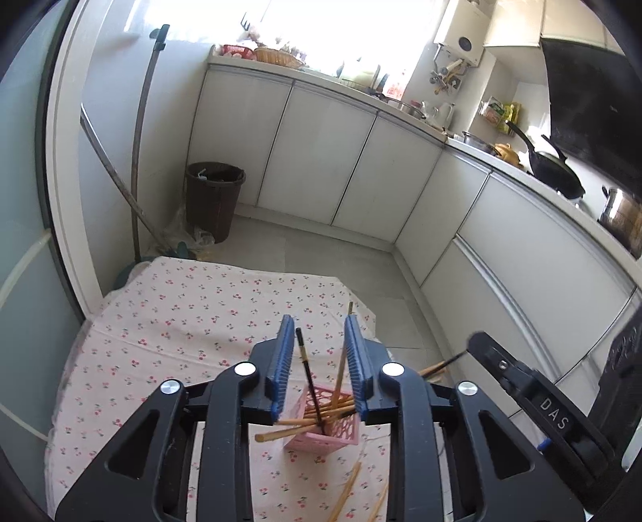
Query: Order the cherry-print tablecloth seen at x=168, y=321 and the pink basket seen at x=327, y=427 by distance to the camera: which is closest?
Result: the pink basket
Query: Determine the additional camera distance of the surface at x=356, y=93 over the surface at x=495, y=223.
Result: 156mm
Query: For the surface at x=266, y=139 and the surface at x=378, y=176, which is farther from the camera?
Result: the surface at x=378, y=176
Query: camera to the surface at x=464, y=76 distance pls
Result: 1198mm
